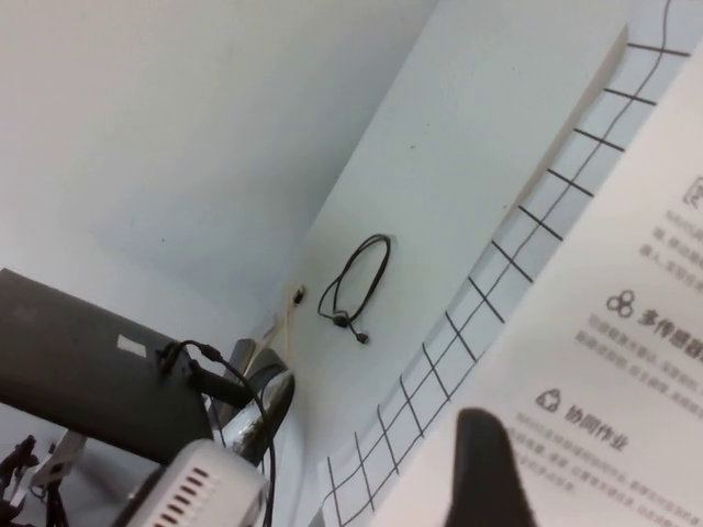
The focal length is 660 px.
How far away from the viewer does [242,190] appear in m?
1.515

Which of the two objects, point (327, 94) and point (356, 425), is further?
point (327, 94)

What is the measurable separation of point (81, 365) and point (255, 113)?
0.765 m

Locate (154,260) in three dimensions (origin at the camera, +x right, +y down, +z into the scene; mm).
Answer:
(-461, -41, 1579)

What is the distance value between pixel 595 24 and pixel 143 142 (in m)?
1.032

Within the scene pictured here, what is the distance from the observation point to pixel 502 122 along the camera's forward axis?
75.4 centimetres

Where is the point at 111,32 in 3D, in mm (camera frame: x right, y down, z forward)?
(-466, -482, 1316)

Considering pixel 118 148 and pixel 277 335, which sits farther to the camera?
pixel 118 148

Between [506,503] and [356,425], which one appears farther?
[356,425]

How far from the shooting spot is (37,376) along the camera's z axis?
0.748m

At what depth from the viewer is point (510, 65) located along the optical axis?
2.650ft

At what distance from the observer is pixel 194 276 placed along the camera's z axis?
5.287 feet

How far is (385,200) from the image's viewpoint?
3.202ft

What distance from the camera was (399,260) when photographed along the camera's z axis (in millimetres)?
825

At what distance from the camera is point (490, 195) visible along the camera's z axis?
0.695 meters

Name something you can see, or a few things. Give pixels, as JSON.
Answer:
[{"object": "printed page", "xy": [615, 363]}]

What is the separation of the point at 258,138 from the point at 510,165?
0.872m

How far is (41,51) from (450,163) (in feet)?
3.040
